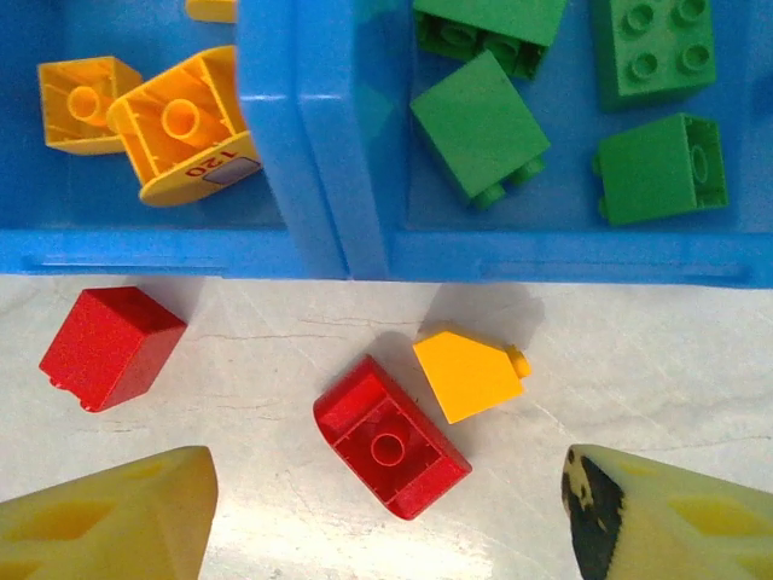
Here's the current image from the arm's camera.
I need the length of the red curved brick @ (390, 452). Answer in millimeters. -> It measures roughly 59 millimeters.
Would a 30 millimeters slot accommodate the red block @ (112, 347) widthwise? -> No.
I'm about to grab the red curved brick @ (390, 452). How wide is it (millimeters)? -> I'd say 34 millimeters.
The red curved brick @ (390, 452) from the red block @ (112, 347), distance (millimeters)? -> The distance is about 115 millimeters.
